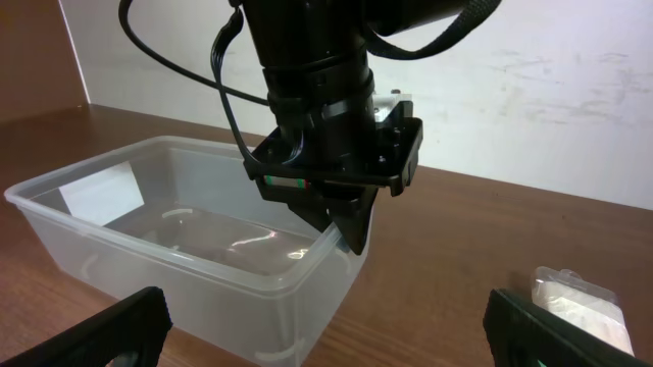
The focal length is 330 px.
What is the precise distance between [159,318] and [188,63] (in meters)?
0.794

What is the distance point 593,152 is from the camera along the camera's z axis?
0.503 meters

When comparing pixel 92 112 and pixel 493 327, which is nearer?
pixel 493 327

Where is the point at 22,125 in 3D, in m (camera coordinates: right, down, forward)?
(-0.720, -0.135, 0.785)

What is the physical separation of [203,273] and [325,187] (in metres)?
0.090

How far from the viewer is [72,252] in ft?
0.924

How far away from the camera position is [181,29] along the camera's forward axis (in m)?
0.737

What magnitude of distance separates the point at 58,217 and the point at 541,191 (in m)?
0.639

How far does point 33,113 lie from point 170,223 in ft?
2.475

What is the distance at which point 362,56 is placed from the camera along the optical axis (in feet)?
0.551

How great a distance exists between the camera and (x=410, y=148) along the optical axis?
0.189 metres

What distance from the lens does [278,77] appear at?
165 mm

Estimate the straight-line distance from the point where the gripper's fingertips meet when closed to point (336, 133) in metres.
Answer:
0.102

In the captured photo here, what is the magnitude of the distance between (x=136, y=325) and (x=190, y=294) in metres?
0.157

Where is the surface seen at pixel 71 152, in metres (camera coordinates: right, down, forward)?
(-0.494, -0.059, 0.643)

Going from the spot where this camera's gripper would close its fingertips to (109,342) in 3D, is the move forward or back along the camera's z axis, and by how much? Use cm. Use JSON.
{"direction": "back", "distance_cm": 2.4}

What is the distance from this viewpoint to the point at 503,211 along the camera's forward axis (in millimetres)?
488

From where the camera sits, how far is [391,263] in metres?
0.377

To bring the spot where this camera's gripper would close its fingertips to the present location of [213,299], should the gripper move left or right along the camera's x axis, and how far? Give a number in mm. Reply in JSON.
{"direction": "left", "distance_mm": 71}

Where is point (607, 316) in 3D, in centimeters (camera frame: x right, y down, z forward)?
(23.7, 11.2, 27.4)

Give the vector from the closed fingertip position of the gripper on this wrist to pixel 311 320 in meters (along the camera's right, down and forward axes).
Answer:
(-0.009, 0.067, 0.149)

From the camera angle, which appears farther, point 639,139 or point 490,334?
point 639,139

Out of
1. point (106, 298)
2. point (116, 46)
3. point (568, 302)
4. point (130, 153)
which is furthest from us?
point (116, 46)

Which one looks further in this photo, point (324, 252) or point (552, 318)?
point (324, 252)

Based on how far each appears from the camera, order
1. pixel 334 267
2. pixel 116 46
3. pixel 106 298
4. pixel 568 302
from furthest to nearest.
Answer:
1. pixel 116 46
2. pixel 106 298
3. pixel 568 302
4. pixel 334 267

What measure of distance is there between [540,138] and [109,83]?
3.405 feet

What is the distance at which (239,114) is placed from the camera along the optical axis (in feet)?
2.508
